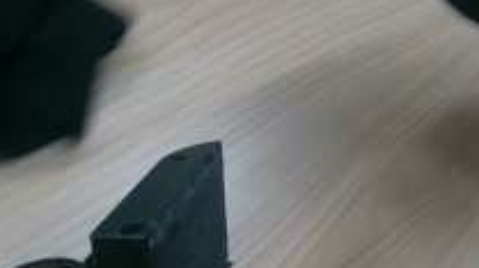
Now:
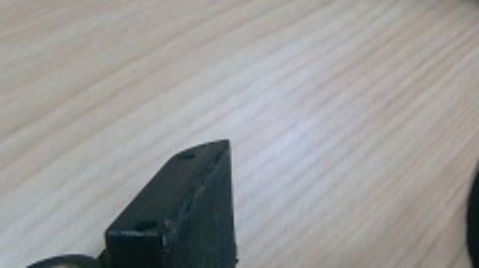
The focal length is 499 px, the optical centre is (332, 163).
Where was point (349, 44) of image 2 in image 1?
[158, 98]
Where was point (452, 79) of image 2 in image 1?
[266, 134]
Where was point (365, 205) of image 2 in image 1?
hidden
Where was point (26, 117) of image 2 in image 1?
out of view
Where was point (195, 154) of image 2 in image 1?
on the gripper
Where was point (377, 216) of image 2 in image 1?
out of view
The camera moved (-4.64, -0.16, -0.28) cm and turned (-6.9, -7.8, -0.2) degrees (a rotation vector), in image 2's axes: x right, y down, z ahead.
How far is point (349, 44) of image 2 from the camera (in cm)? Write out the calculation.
Match in image 1: (158, 98)
Lens distortion: small
Corrected for the turn = (158, 98) rotated by (6.9, 7.8, 0.2) degrees = (229, 39)
Parallax in x = 229 − 349 = -120 px
Pixels from centre = 229 − 332 = -103 px
Depth = (focal length × move right − pixels from centre × move ahead) ÷ parallax = (499 × (-4.64) − (-103) × (-0.28)) ÷ (-120) = (-2315.36 − 28.84) ÷ (-120) = -2344.2 ÷ (-120) = 19.5 cm
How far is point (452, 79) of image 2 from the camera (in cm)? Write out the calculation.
Match in image 1: (266, 134)
Lens distortion: small
Corrected for the turn = (266, 134) rotated by (6.9, 7.8, 0.2) degrees = (334, 73)
Parallax in x = 334 − 452 = -118 px
Pixels from centre = 334 − 332 = 2 px
Depth = (focal length × move right − pixels from centre × move ahead) ÷ parallax = (499 × (-4.64) − 2 × (-0.28)) ÷ (-118) = (-2315.36 − (-0.56)) ÷ (-118) = -2314.8 ÷ (-118) = 19.6 cm
